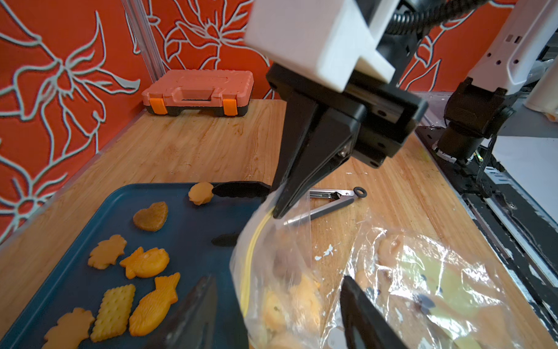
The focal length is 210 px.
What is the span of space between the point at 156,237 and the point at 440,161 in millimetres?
542

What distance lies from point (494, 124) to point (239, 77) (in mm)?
581

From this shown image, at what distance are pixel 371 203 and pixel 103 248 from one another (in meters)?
0.407

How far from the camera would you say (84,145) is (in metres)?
0.452

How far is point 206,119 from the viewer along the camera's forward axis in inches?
21.78

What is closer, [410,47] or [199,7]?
[410,47]

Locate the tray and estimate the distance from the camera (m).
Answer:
(188, 239), 0.307 m

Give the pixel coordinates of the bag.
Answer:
(284, 304)

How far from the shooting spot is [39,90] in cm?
36.7

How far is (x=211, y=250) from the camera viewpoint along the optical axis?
0.969 ft

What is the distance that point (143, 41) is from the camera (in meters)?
0.605

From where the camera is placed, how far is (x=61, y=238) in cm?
31.5

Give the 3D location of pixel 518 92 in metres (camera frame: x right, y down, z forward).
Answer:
(0.376, -0.121, 0.320)

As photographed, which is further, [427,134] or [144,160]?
[427,134]

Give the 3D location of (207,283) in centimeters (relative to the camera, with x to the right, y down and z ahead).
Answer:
(-2.9, 4.1, 8.6)

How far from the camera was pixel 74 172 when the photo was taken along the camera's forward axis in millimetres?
434

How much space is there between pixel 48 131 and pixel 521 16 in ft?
2.583

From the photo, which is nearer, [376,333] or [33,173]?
[376,333]

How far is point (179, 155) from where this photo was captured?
0.450m
